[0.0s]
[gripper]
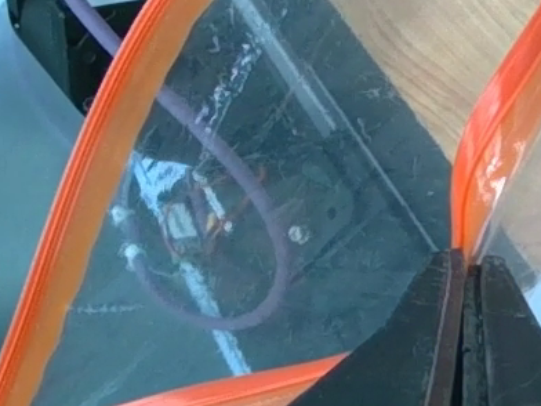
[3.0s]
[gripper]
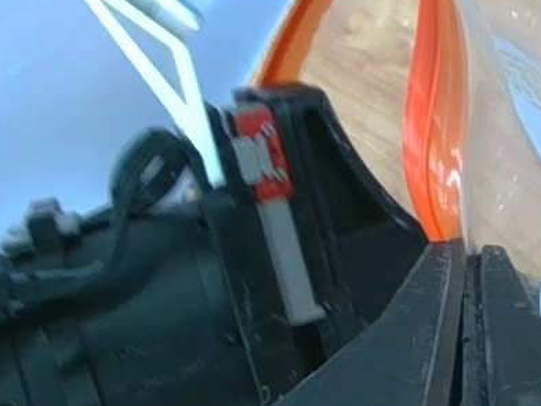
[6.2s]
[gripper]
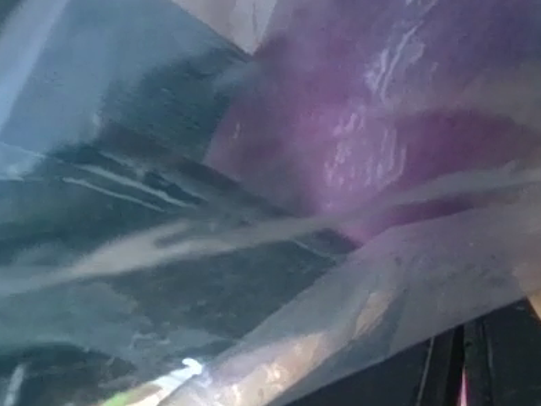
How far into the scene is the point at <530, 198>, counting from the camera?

13.3 centimeters

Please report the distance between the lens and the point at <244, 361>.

12.9 centimeters

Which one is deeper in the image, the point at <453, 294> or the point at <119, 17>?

the point at <119, 17>

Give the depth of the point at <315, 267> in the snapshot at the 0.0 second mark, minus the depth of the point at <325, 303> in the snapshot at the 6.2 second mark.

34.4 centimeters

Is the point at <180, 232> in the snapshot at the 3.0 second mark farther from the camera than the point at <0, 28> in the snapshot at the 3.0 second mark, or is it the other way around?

the point at <0, 28> in the snapshot at the 3.0 second mark

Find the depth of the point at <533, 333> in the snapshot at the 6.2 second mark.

10.1 centimeters

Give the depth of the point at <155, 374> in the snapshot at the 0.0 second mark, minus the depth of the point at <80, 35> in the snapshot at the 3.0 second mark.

-8.0 centimeters

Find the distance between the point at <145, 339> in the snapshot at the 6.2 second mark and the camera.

12.5 centimeters

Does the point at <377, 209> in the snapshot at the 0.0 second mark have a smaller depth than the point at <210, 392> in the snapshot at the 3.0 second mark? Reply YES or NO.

NO

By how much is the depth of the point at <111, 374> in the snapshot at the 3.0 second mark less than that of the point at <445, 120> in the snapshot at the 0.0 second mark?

23.2 centimeters

